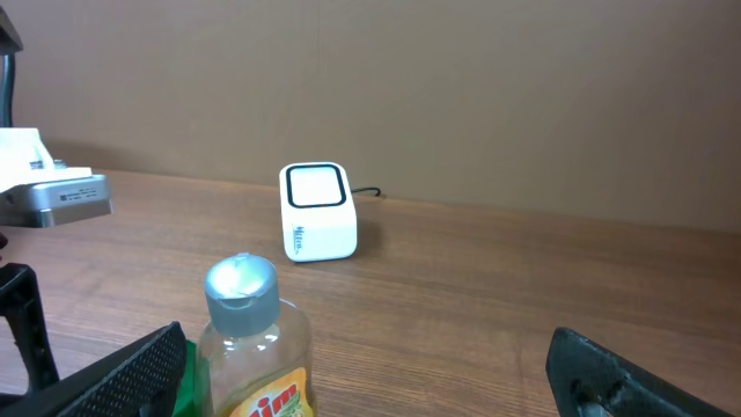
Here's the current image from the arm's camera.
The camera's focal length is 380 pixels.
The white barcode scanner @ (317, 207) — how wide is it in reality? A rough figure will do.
approximately 9 cm
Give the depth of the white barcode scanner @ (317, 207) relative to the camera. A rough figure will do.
approximately 46 cm
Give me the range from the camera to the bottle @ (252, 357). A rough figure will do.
approximately 17 cm
